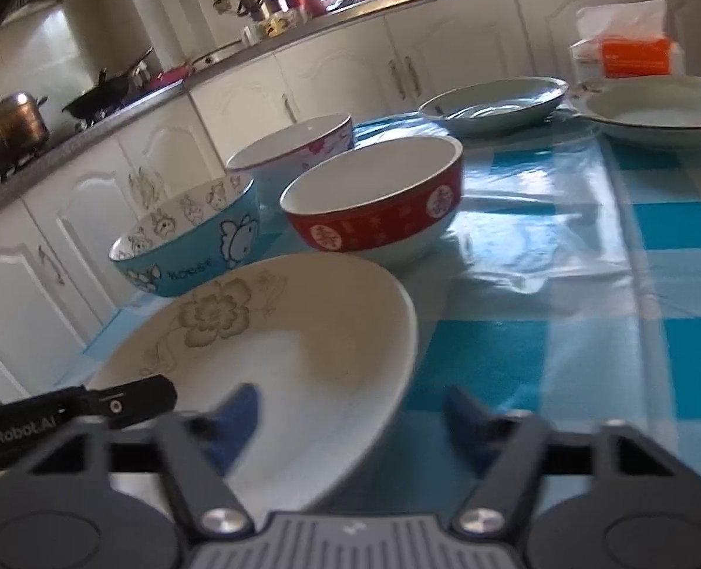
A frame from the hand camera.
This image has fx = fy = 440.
Input: I'm wondering how far the spot at (157, 145) is from the spot at (562, 86). [cm] Answer in JSON.
Output: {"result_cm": 130.6}
Input: If I'm looking through this camera, how far away is the red bowl (cm)? Answer in JSON.
Output: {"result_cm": 21.3}
Input: How far is the blue bowl located at (186, 243) from where the picture was taken (cm)? Answer in JSON.
Output: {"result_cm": 24.8}
Input: Is there an orange label in view? Answer in JSON.
Output: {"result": true}
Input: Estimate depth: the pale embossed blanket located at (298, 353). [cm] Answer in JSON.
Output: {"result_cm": null}
